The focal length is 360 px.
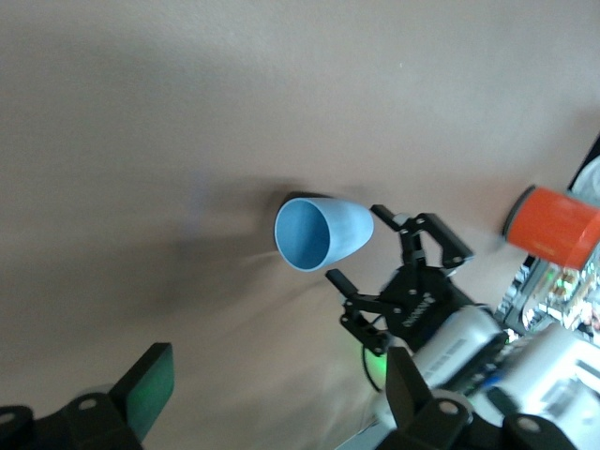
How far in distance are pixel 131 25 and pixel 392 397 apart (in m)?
0.265

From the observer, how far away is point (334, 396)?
2.481ft

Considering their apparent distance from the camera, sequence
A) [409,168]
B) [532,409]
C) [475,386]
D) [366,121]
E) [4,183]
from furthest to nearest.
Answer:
[409,168] → [366,121] → [475,386] → [532,409] → [4,183]

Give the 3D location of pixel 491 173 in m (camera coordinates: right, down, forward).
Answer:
(0.404, -0.118, 0.773)

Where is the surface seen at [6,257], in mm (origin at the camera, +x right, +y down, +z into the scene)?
(-205, 20, 249)

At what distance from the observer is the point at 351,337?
2.239 feet

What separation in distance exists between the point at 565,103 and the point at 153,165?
1.000m

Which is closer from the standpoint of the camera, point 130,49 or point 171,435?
point 130,49

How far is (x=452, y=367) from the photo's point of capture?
12.66 inches

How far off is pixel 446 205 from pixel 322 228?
1.211 feet

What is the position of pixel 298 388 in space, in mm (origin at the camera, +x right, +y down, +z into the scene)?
(-8, 279, 634)

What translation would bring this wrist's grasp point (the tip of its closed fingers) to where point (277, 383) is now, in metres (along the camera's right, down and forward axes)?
(-0.031, 0.184, 0.412)

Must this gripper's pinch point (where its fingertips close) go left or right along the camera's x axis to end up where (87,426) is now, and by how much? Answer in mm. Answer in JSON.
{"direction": "left", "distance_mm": 48}

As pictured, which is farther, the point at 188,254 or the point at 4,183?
the point at 188,254

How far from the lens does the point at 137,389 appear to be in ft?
0.394

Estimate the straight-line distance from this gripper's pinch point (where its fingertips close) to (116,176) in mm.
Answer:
198

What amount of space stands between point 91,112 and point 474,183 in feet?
2.272

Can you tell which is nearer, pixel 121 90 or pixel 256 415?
pixel 121 90

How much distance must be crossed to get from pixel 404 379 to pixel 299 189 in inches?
11.92

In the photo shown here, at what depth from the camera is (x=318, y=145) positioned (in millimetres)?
397

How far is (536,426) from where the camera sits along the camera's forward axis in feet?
0.317

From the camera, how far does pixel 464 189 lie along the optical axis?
71.1 centimetres

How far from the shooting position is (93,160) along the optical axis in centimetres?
25.7

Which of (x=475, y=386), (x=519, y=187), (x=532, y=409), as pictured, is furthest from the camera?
(x=519, y=187)

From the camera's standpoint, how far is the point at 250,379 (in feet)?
1.709

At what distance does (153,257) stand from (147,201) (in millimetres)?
56

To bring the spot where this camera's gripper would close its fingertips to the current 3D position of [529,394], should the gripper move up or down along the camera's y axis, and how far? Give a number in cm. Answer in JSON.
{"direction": "down", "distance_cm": 7.1}
